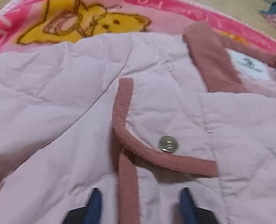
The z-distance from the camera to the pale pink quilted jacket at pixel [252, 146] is 14.4 cm.
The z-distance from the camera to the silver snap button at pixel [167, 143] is 13.8 cm.
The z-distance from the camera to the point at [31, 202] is 10.9 cm.
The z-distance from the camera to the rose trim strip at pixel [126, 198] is 11.0 cm.
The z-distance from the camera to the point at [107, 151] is 14.8 cm.
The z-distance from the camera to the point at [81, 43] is 22.5 cm.
